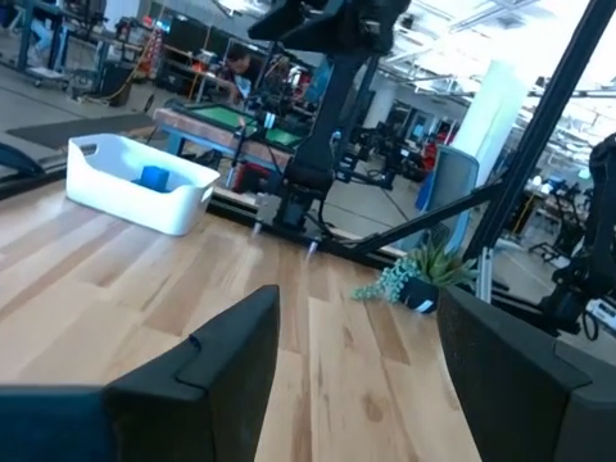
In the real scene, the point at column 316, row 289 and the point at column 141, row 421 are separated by 58.5 centimeters, point to point.
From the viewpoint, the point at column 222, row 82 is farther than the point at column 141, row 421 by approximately 422.3 centimeters.
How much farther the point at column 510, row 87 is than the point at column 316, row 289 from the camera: 266.2 centimeters.
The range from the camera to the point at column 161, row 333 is 40.5 centimeters.
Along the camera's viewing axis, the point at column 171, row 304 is 45.5 centimeters out.
